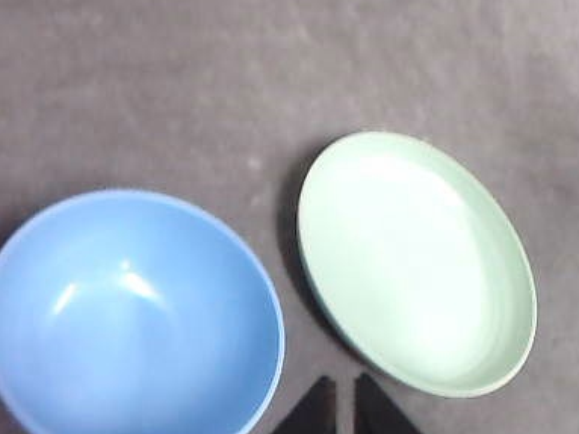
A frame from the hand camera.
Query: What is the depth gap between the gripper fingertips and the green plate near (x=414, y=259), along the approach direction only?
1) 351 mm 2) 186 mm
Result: 1
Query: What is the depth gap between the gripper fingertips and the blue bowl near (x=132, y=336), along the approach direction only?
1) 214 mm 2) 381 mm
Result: 1
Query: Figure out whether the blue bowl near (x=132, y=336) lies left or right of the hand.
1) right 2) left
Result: 2
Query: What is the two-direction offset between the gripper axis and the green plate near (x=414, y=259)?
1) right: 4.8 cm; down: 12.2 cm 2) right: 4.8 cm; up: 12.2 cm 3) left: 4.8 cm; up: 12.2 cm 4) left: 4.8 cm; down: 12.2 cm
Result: 1
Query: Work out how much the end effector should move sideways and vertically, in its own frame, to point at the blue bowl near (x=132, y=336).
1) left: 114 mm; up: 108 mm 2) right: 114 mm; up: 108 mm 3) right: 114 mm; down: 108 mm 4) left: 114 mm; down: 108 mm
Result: 4
